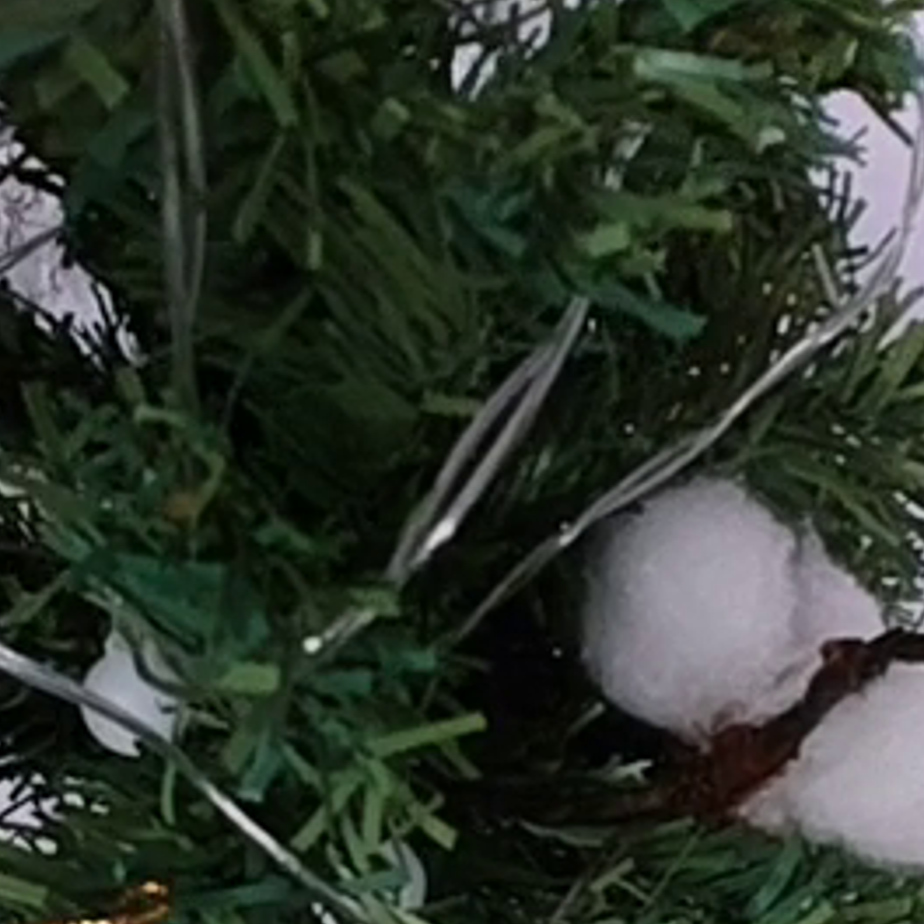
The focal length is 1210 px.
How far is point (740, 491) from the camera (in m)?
0.158
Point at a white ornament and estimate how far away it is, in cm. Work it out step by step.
Position in the image: (691, 596)
Edges: (586, 605), (796, 605)
Span in the image = 796 - 586 = 210 px
True span ~ 3.0 cm
Distance from the camera = focal length * true span / span in the image = 1210 * 3.0 / 210 = 17.3 cm
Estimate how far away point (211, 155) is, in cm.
7.8
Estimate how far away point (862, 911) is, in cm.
15.3
